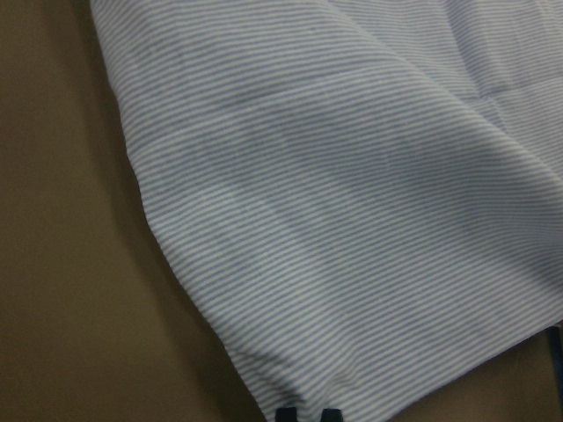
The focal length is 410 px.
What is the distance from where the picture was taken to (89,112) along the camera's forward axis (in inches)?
6.91

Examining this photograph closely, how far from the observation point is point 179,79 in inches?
6.26

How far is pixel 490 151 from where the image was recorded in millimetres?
189

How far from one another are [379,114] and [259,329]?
0.334 feet

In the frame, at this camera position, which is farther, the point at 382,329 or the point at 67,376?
the point at 382,329

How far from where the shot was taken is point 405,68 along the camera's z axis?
181 millimetres

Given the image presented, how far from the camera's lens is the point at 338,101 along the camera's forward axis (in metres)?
0.170

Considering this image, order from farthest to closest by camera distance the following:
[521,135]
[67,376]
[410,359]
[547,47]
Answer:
[547,47]
[521,135]
[410,359]
[67,376]

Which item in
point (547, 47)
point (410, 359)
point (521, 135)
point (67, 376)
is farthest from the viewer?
point (547, 47)

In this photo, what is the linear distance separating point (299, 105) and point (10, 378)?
5.73 inches

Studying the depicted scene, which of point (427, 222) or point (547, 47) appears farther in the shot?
point (547, 47)

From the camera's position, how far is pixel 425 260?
0.194 m

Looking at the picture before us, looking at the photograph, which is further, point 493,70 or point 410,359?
point 493,70

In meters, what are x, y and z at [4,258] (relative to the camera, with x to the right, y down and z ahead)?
(-0.102, 0.017, 0.150)

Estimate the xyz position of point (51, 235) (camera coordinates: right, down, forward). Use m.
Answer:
(-0.089, 0.008, 0.157)

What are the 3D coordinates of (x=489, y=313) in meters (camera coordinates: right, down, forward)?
(0.099, 0.048, 0.196)

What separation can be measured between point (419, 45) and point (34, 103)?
0.203 meters

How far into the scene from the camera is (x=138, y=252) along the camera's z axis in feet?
0.544

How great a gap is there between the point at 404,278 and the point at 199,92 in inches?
4.77

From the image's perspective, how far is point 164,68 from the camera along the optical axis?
16.0cm

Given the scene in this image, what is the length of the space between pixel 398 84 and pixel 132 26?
0.113 m

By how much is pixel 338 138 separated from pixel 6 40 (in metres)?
0.147

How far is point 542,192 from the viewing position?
198 mm
